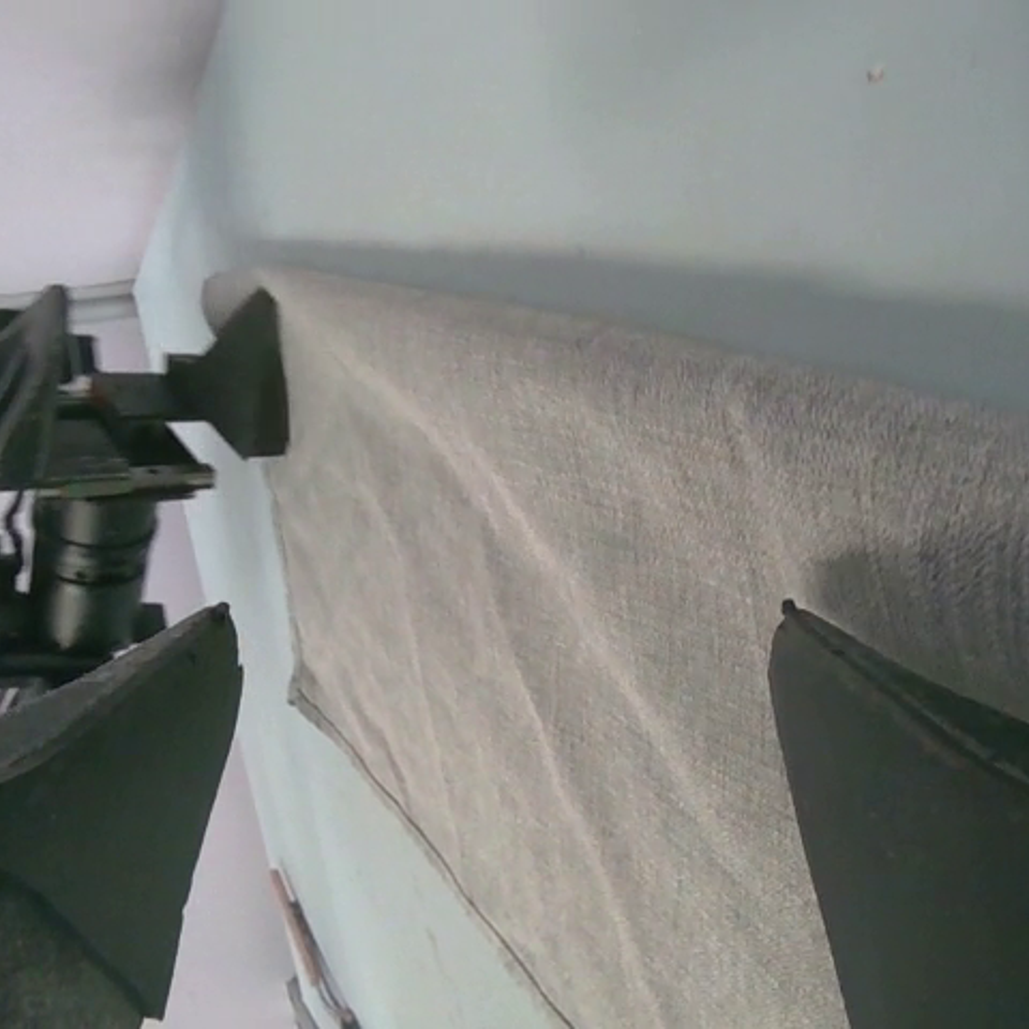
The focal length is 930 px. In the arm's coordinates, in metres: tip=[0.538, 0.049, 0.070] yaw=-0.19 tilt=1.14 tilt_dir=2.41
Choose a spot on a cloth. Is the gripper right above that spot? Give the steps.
Cloth: at (564, 483)
Where the gripper would land: (765, 549)
Error right in the image ≈ -0.070 m
Error up in the image ≈ -0.011 m (measured parallel to the ground, though from here the point appears above the landing spot)
Image right, in the arm's axes = (cos(yaw), sin(yaw)) = (cos(-0.19), sin(-0.19)) = (0.982, -0.189)
Image up, in the arm's axes = (-sin(yaw), cos(yaw)) = (0.189, 0.982)
Move = error right · image right + error up · image up = -0.070 · (0.982, -0.189) + (-0.011) · (0.189, 0.982) = (-0.071, 0.002) m
Target = tip + move = (0.538, 0.049) + (-0.071, 0.002) = (0.467, 0.051) m
Distance to move = √((-0.071)² + 0.002²) = 0.071 m
Lined up (within 0.02 m)? 0.071 ≥ 0.02, so no
